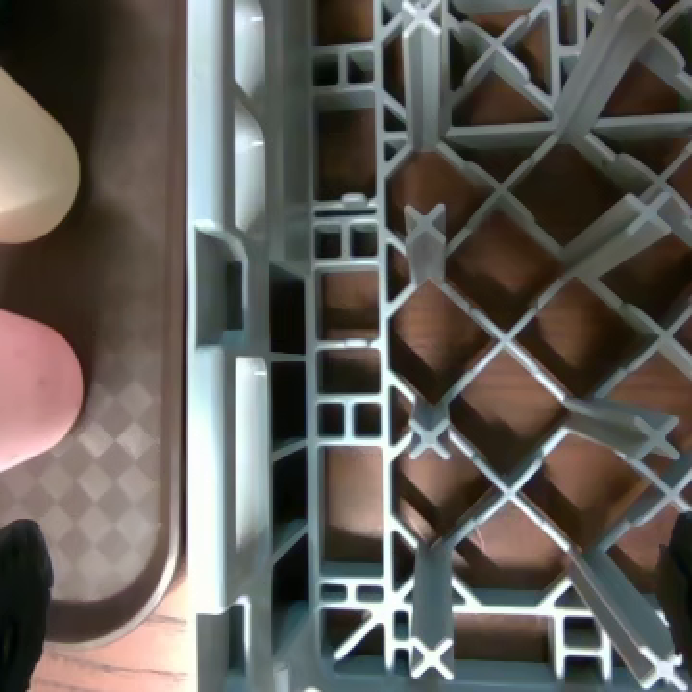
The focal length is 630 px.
The forward distance from the fingertips along the gripper's pointing direction to the brown serving tray at column 91, row 54 is 8.7 in.
The side offset from the fingertips to the brown serving tray at column 91, row 54 works out to 4.3 in left.
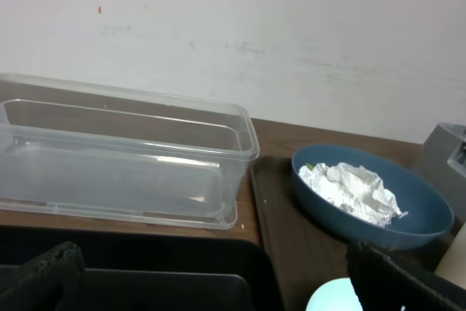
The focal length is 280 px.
The forward distance from the fingertips along the gripper's pointing direction to the brown serving tray at column 306, row 250 is 6.6 in.
The side offset from the fingertips to the black tray at column 153, row 272 works out to 2.2 in left.
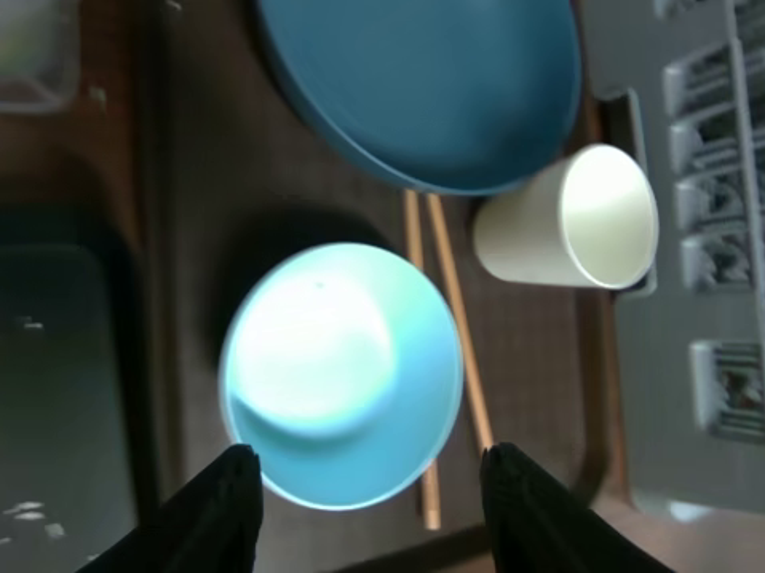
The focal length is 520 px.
The forward distance from the fingertips along the gripper's pointing direction to the bowl at column 340, row 379 is 6.3 in.
The side offset from the fingertips to the bowl at column 340, row 379 works out to 0.6 in left.
